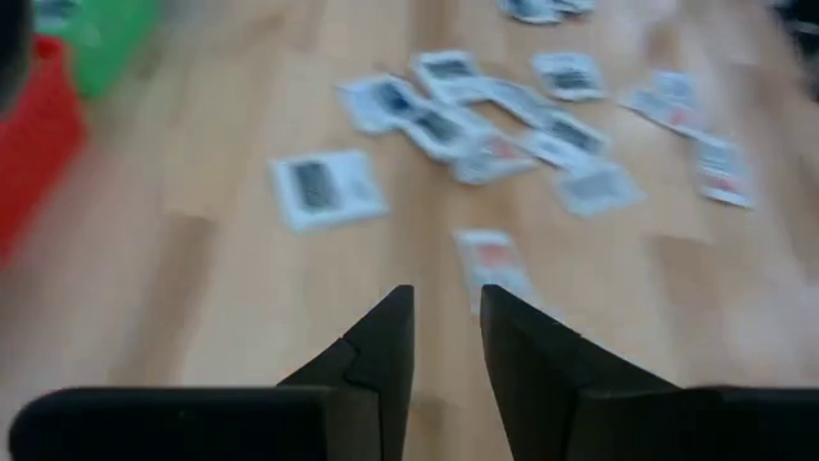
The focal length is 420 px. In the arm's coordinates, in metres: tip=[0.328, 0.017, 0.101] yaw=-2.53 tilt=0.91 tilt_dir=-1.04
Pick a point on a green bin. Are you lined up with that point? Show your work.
Green bin: at (104, 26)
Spot straight below the gripper: (408, 393)
Offset right in the picture ≈ -0.186 m
Offset up in the picture ≈ 0.189 m
Picture right, in the arm's axes = (cos(yaw), sin(yaw)) = (cos(-2.53), sin(-2.53)) = (-0.819, -0.574)
Picture up, in the arm's axes = (-sin(yaw), cos(yaw)) = (0.574, -0.819)
Move = offset right × picture right + offset up × picture up = -0.186 × (-0.819, -0.574) + 0.189 × (0.574, -0.819) = (0.261, -0.048) m
Target = tip + move = (0.328, 0.017) + (0.261, -0.048) = (0.589, -0.031) m
Distance to move = √(0.261² + (-0.048)²) = 0.265 m
Lined up (within 0.02 m)? 0.265 ≥ 0.02, so no
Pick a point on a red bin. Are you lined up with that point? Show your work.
Red bin: at (44, 132)
Spot straight below the gripper: (408, 393)
Offset right in the picture ≈ -0.188 m
Offset up in the picture ≈ 0.108 m
Picture right, in the arm's axes = (cos(yaw), sin(yaw)) = (cos(-2.53), sin(-2.53)) = (-0.819, -0.574)
Picture up, in the arm's axes = (-sin(yaw), cos(yaw)) = (0.574, -0.819)
Move = offset right × picture right + offset up × picture up = -0.188 × (-0.819, -0.574) + 0.108 × (0.574, -0.819) = (0.216, 0.019) m
Target = tip + move = (0.328, 0.017) + (0.216, 0.019) = (0.544, 0.036) m
Distance to move = √(0.216² + 0.019²) = 0.217 m
Lined up (within 0.02 m)? 0.217 ≥ 0.02, so no
